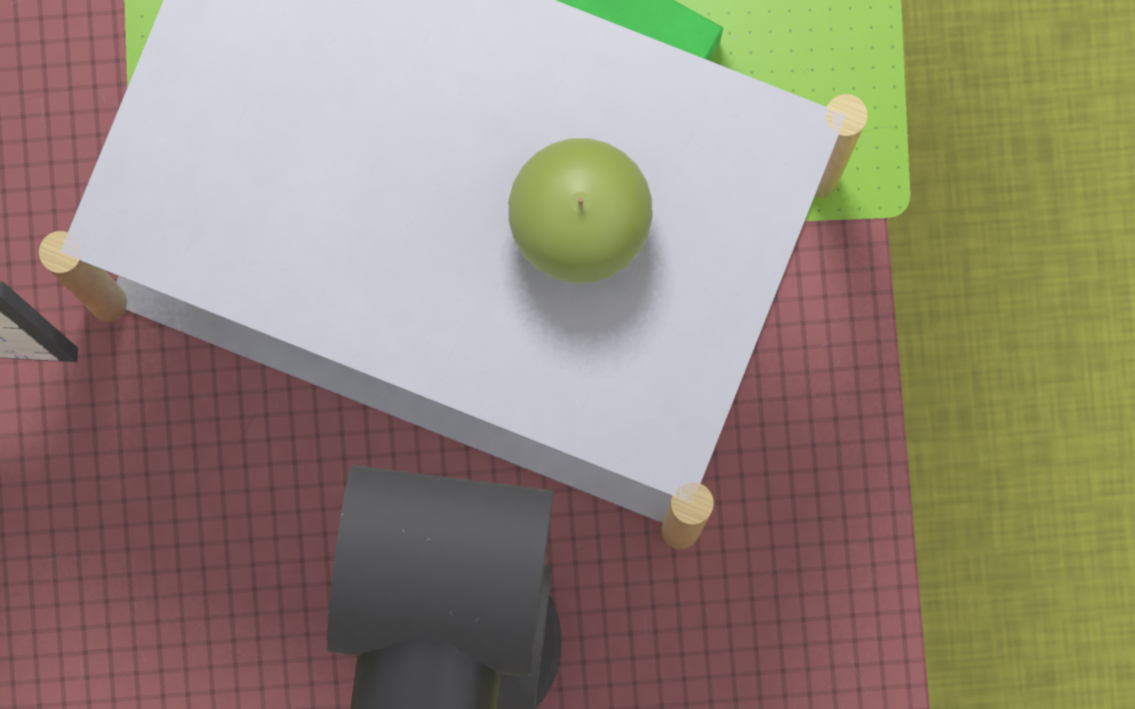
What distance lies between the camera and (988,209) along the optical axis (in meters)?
3.207

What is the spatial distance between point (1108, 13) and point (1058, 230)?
16.0cm

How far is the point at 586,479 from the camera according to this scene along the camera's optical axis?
2550 millimetres

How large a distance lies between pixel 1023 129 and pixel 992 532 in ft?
0.941

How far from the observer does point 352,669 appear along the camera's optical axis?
2545mm

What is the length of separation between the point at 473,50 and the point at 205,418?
338 millimetres

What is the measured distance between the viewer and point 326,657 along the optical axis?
2.546m

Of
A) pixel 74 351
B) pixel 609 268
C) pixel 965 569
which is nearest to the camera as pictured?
pixel 609 268

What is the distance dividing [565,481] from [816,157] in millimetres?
313

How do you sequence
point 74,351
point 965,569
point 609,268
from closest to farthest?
point 609,268, point 74,351, point 965,569

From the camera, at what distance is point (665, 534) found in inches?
98.75

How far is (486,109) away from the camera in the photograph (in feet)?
7.629

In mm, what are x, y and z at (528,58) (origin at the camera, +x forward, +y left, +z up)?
(2328, 20, 152)

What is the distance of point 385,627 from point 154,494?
0.575 metres

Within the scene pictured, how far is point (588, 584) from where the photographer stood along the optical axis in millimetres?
2550

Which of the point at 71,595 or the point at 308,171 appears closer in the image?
the point at 308,171

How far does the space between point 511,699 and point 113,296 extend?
1.083ft

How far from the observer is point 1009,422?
319.3cm

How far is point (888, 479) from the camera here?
255.5cm

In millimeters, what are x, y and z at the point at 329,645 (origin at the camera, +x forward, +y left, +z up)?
(2020, 106, -130)

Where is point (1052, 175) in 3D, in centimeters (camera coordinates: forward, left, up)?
(320.9, -34.4, 12.7)

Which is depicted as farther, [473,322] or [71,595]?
[71,595]

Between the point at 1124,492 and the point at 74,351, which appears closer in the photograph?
the point at 74,351
